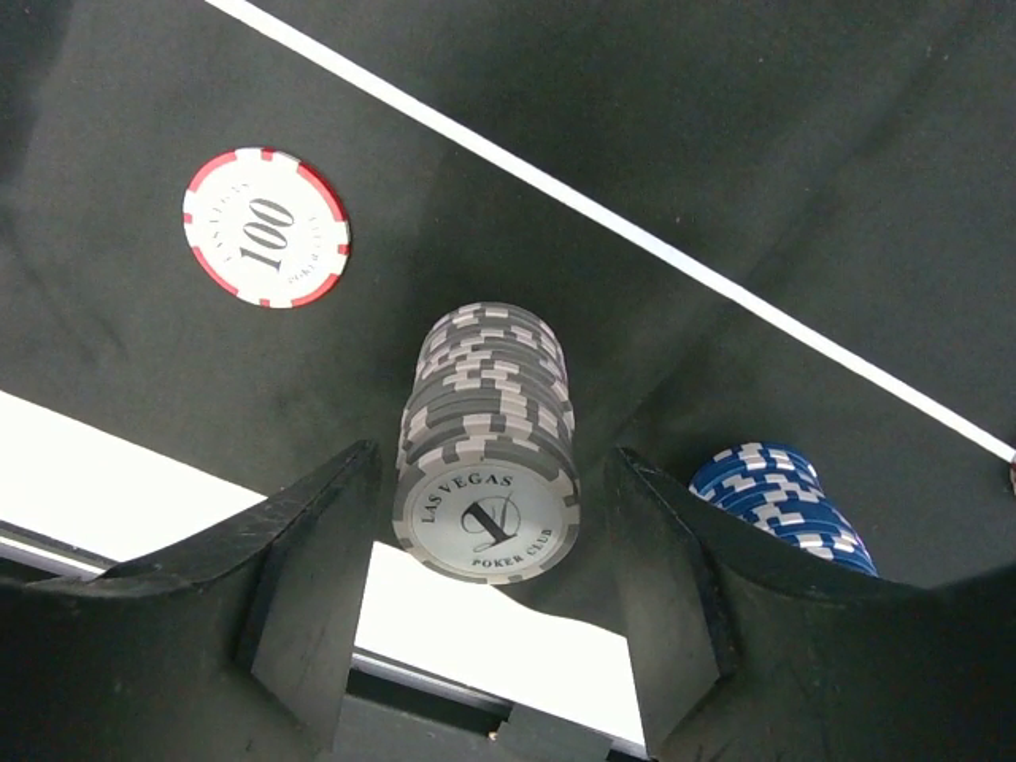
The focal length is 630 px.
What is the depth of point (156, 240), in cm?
15.7
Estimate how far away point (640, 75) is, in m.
0.135
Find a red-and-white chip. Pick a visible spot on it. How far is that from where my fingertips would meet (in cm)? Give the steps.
Where the fingertips would meet: pixel (492, 457), depth ≈ 14.9 cm
Red-and-white chip: pixel (265, 226), depth ≈ 15.1 cm
Ahead = object depth − fingertip depth = 15.1 − 14.9 = 0.2 cm
Right of the fingertips ≈ -5.5 cm
Down from the fingertips ≈ -5.6 cm
Total distance = √(ahead² + right² + down²) = √(0.2² + (-5.5)² + (-5.6)²) = 7.9 cm
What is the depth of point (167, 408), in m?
0.184
